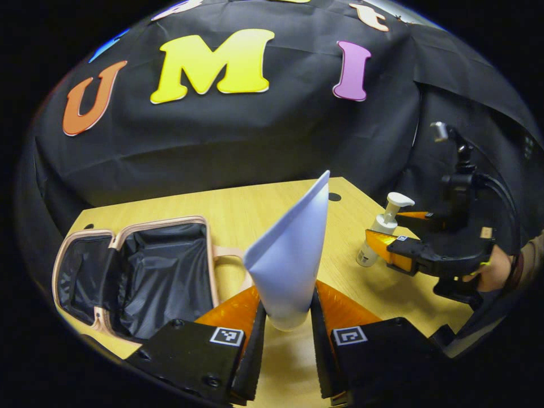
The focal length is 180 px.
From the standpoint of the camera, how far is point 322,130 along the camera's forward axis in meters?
0.511

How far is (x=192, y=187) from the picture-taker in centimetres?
52.3

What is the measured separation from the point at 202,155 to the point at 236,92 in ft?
0.729

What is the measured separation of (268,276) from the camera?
0.069 m

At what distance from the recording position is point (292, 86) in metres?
0.402

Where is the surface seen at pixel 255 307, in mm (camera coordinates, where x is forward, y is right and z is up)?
(96, -12, -75)

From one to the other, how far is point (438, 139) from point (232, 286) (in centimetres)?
84.1

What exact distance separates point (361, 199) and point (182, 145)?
571 millimetres

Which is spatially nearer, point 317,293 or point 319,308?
point 319,308

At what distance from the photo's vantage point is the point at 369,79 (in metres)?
0.407

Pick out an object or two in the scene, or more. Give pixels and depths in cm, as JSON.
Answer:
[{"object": "pale blue squeeze tube", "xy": [290, 249], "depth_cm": 6.9}, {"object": "pale wooden table", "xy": [271, 209], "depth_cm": 47.4}]

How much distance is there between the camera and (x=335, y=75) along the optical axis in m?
0.392

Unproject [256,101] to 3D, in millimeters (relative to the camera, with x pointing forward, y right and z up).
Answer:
(412, -51, 312)

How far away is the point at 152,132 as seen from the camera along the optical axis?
37.8cm

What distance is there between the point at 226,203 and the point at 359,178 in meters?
0.513

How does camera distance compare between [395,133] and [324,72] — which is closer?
[324,72]

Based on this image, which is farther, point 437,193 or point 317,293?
point 437,193

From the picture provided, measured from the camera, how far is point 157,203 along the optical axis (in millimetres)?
497
